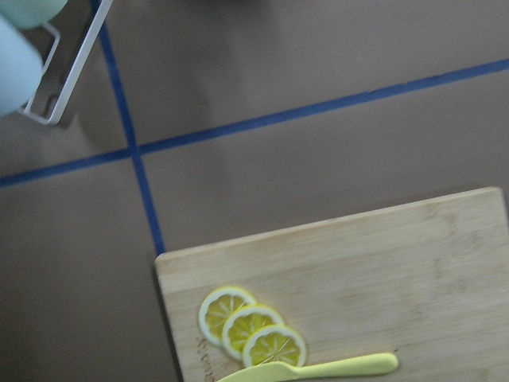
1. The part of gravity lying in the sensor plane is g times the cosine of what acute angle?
87°
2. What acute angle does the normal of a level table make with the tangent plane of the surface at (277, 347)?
82°
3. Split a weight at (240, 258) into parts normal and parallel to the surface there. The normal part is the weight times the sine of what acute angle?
87°
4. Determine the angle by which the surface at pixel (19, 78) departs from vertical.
25°
